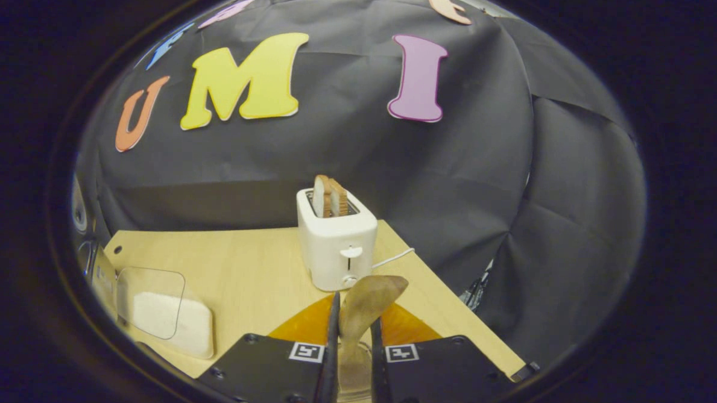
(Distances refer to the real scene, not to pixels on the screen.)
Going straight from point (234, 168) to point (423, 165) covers 19.9 inches.
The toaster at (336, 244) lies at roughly 12.0 inches from the camera.
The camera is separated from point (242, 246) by 17.7 inches.
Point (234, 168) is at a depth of 17.2 inches.
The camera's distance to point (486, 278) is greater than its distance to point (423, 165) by 3.3 inches.
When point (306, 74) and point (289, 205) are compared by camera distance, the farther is point (289, 205).
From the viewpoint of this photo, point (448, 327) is 10.1 inches away.
